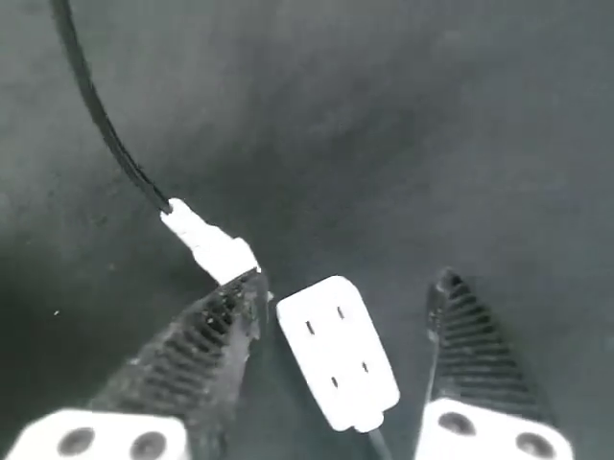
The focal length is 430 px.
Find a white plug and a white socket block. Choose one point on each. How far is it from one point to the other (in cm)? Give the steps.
White plug: at (211, 244), depth ≈ 16.0 cm
White socket block: at (337, 351), depth ≈ 16.8 cm
Gap in the image plane ≈ 6.3 cm
Depth gap = 16.8 - 16.0 = 0.8 cm
Total distance = √(gap in the image plane² + depth gap²) = √(6.3² + 0.8²) = 6.4 cm
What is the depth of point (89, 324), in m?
0.165
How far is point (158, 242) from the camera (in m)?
0.168
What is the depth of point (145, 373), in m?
0.089
